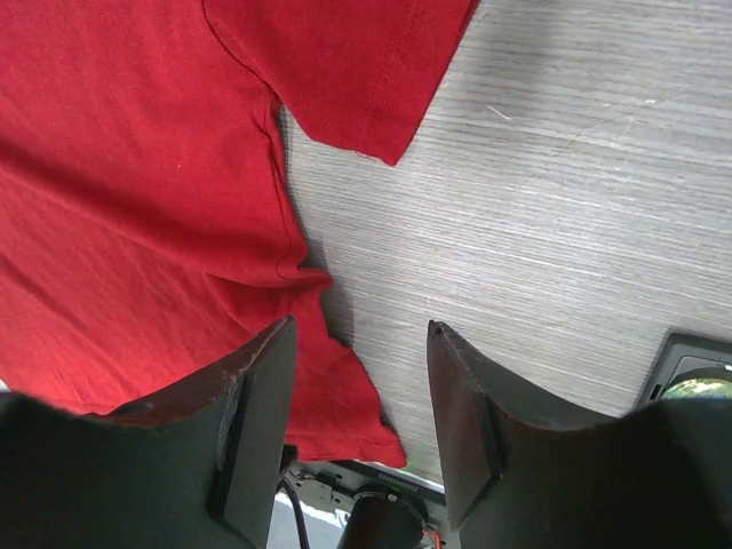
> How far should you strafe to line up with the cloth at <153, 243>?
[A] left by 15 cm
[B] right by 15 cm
A
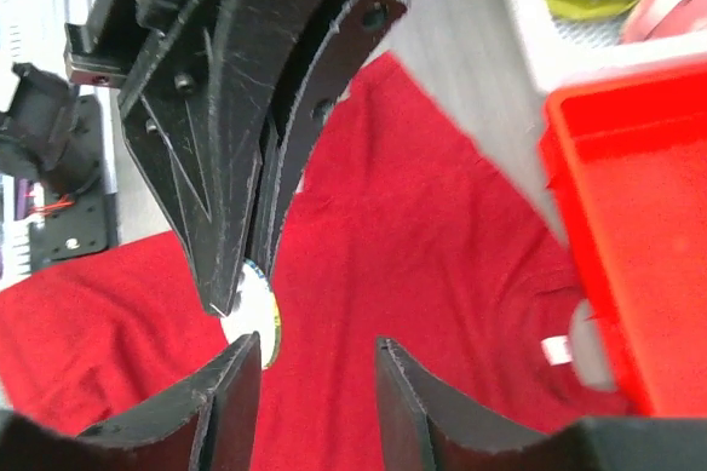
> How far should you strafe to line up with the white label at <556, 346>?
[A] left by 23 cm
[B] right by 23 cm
B
